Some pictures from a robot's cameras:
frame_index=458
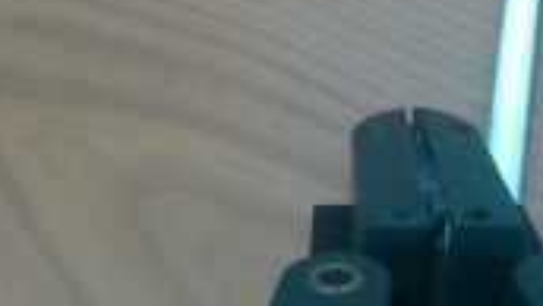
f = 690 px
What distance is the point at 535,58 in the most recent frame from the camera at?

0.108m

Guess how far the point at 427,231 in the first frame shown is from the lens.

0.075m

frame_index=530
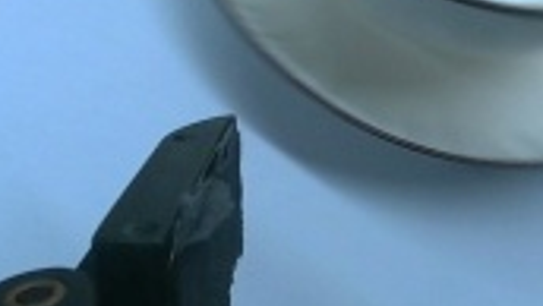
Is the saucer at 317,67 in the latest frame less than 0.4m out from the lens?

Yes

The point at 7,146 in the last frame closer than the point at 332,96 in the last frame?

No

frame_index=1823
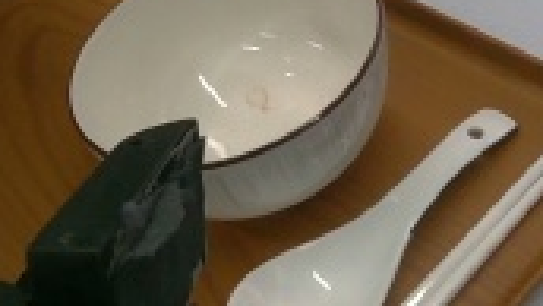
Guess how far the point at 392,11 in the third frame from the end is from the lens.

0.124m

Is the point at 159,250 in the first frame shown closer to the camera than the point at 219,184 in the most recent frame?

Yes

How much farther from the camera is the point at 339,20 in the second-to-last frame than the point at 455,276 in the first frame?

0.121m

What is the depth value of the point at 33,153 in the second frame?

0.199m

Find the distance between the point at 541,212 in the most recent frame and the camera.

0.237m

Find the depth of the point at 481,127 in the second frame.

0.184m

